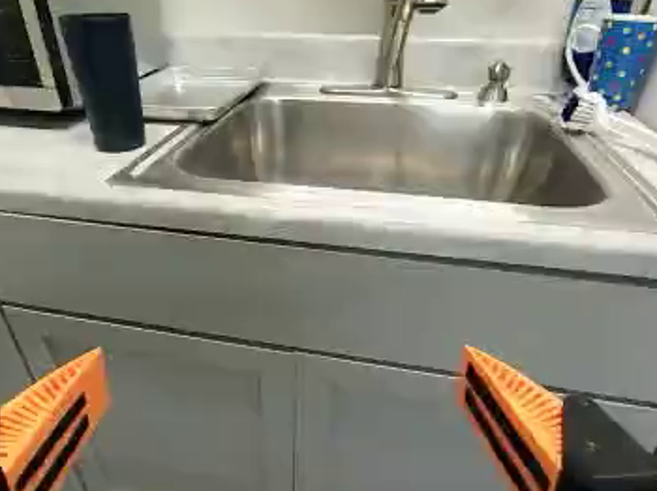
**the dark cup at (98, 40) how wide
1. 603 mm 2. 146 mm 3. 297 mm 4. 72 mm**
4. 72 mm

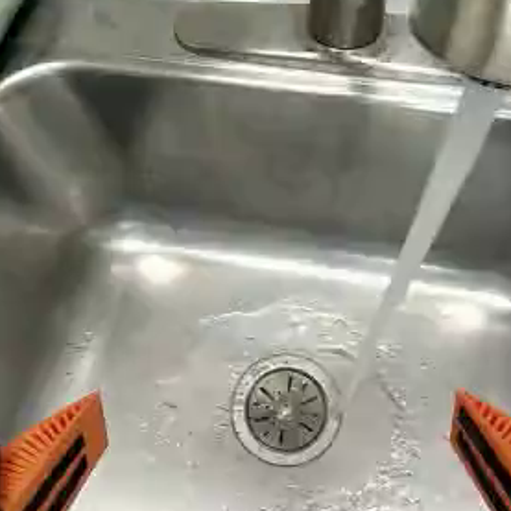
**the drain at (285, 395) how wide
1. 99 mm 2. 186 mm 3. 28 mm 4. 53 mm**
1. 99 mm

